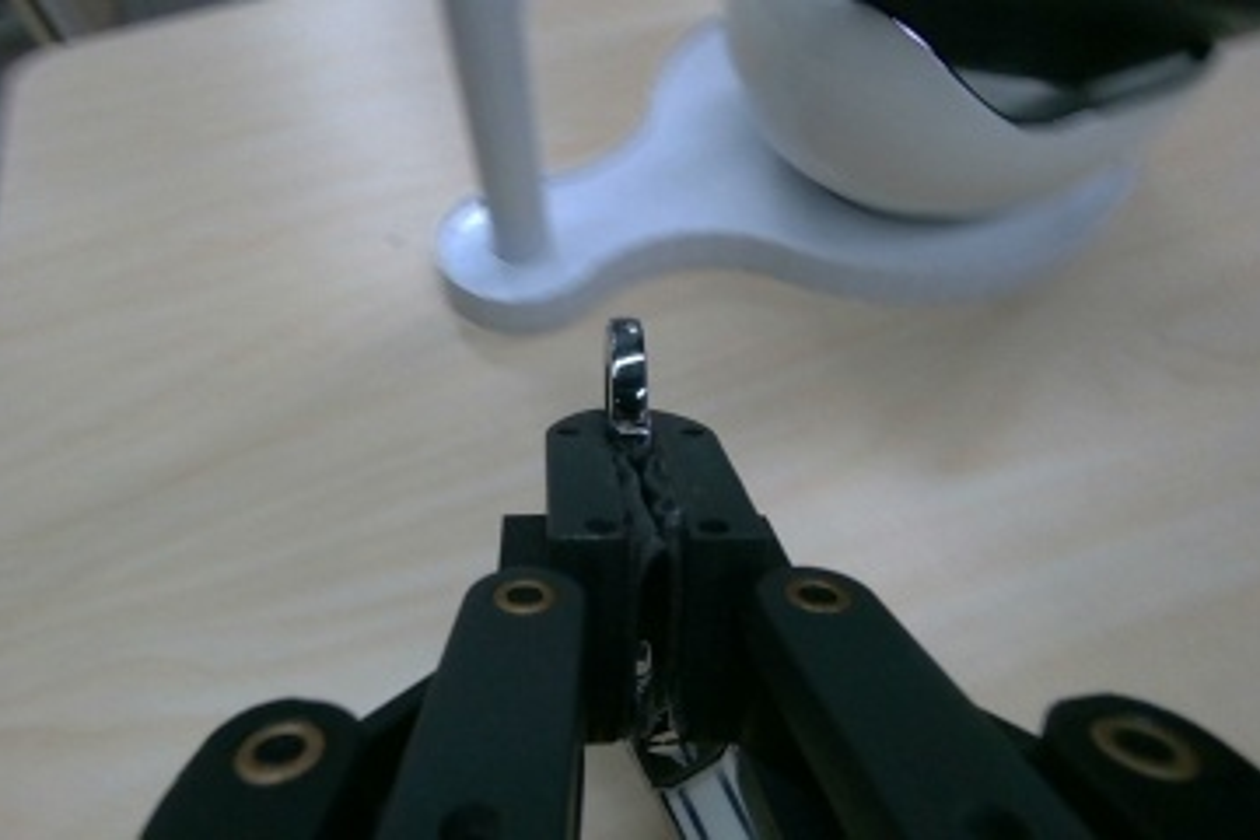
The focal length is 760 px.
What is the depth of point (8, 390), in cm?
25.8
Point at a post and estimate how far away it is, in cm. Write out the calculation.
Position in the image: (498, 120)
Edge pixels: (469, 133), (532, 126)
Apparent size = √((532 − 469)² + (133 − 126)²) = 63 px
True size ≈ 1.9 cm
Distance from the camera = focal length × true size / apparent size = 760 × 1.9 / 63 = 22.9 cm
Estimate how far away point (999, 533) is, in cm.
20.5
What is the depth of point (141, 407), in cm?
24.9
